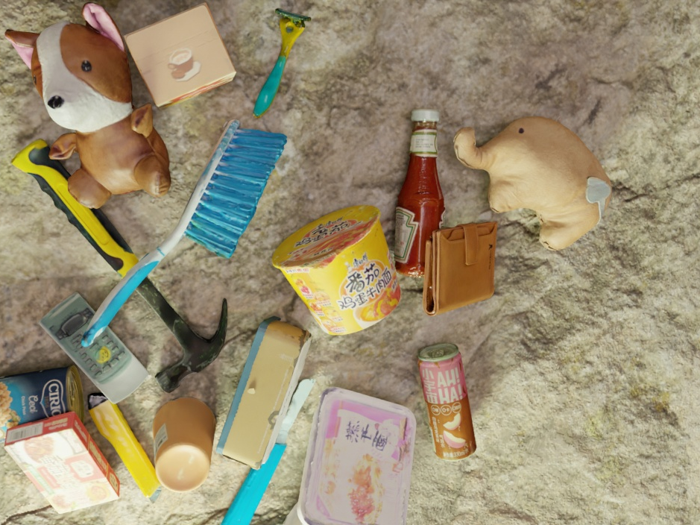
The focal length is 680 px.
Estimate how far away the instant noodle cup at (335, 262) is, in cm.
81.2
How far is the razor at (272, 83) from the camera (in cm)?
80.4
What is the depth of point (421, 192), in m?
0.823
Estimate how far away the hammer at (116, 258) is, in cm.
80.0
